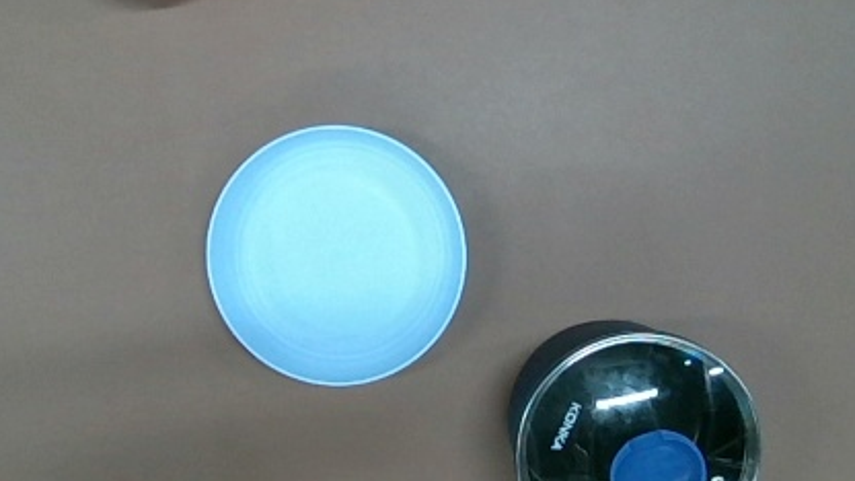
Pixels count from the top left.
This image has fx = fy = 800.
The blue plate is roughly 199 mm across.
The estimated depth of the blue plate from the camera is 628 mm.
